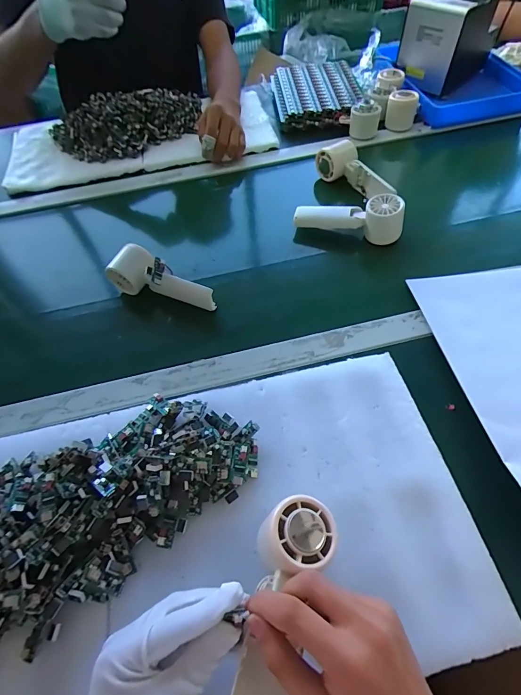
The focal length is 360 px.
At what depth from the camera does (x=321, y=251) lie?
0.567 metres

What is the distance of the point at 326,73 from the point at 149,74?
1.309 feet

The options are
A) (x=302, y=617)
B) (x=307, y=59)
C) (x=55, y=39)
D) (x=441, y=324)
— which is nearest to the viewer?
(x=302, y=617)

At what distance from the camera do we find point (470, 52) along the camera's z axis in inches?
29.89

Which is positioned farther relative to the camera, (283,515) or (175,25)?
(175,25)

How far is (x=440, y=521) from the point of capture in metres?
0.332

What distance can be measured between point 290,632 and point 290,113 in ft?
2.712

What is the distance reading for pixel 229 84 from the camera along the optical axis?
734 mm

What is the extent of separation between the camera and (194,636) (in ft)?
0.793

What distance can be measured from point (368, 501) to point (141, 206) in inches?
38.28

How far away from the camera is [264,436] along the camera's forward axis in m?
0.375

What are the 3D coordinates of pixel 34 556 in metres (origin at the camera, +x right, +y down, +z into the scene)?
(-0.183, 0.169, 0.292)

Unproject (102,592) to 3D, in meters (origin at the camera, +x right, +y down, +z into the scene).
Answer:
(-0.133, 0.206, 0.303)

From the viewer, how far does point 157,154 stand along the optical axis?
72.4 centimetres

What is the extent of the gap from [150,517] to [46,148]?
0.784 metres

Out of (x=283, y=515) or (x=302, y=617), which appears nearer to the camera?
(x=302, y=617)

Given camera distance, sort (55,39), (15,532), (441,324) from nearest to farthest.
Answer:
(15,532), (441,324), (55,39)

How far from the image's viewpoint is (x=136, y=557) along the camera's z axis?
32.2 cm

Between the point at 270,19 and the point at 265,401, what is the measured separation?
2429 millimetres

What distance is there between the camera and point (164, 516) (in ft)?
1.093

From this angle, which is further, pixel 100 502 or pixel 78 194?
pixel 78 194

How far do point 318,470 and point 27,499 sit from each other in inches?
10.76

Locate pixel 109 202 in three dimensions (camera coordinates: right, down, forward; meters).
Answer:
(-0.409, -0.391, 0.973)
